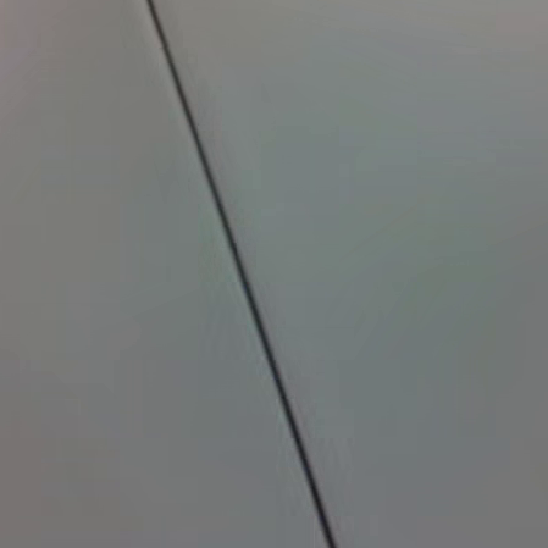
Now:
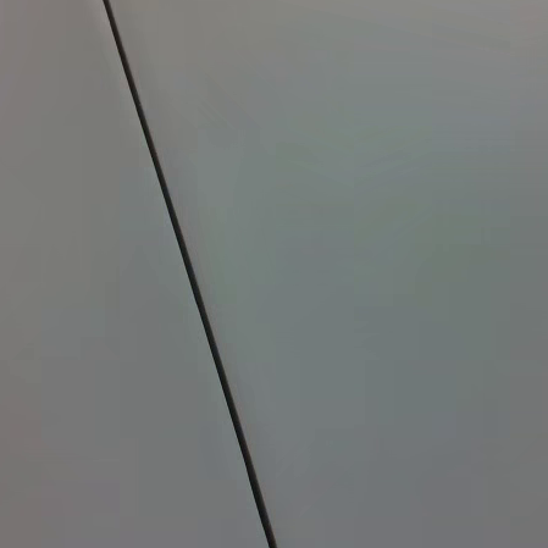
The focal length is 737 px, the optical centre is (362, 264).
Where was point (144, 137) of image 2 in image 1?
[203, 171]
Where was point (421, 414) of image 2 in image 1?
[486, 438]
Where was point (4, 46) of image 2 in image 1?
[66, 89]
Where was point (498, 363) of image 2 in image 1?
out of view
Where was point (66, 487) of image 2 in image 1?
[142, 517]
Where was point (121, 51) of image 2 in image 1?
[177, 89]
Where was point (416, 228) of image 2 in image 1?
[472, 251]
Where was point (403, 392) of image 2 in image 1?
[467, 416]
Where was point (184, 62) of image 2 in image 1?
[238, 97]
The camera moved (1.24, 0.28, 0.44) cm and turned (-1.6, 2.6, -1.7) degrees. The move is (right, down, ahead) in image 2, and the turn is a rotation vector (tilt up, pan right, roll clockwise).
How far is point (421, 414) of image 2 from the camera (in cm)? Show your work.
In image 1: (486, 438)
Lens distortion: small
With the camera's turn undone = (486, 438) rotated by (1.6, -2.6, 1.7) degrees = (446, 418)
Shift in x = 446 - 421 = 25 px
Pixels from centre = 446 - 362 = 84 px
Depth = (focal length * move right - pixels from centre * move ahead) / shift = (737 * 1.24 - 84 * 0.44) / 25 = (913.88 - 36.96) / 25 = 876.92 / 25 = 35.1 cm
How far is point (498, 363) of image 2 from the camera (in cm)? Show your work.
In image 1: out of view, so can't triangulate
Depth ≈ 37.6 cm
